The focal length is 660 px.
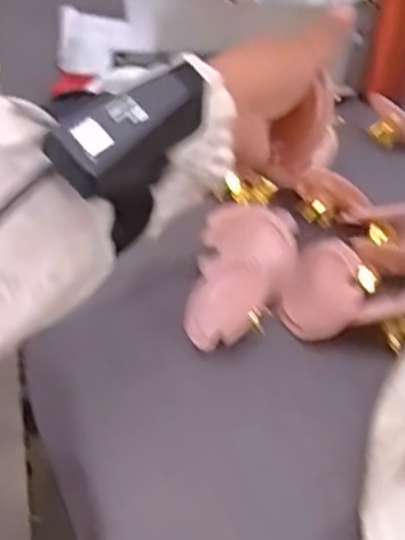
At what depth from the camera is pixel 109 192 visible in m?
0.271

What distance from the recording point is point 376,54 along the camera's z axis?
804 millimetres

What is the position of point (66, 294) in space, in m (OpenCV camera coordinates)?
(-0.061, 0.011, 0.294)

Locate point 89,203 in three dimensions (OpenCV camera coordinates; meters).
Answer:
(-0.047, -0.028, 0.268)

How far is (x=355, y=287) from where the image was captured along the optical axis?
0.490 metres

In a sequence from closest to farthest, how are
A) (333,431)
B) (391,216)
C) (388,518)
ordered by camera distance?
1. (388,518)
2. (333,431)
3. (391,216)

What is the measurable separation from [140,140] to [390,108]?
1.839ft

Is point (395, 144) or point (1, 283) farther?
point (395, 144)

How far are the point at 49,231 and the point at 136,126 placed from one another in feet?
0.182

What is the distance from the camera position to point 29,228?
10.20 inches

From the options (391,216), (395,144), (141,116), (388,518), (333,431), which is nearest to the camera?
(141,116)

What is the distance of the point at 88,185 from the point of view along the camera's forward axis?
0.253 meters

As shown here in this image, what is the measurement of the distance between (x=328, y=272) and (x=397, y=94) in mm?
432

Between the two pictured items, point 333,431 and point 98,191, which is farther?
point 333,431

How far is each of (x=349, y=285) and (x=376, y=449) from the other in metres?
0.133

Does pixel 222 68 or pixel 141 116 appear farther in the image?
pixel 222 68

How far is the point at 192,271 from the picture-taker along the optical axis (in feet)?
1.745

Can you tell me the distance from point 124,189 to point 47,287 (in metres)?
0.052

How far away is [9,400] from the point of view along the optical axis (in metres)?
1.089

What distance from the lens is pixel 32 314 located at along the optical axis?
0.271 meters

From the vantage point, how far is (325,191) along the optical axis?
1.988ft

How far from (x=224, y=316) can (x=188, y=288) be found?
58 mm

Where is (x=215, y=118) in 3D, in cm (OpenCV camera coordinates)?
(0.7, -7.7, 32.8)
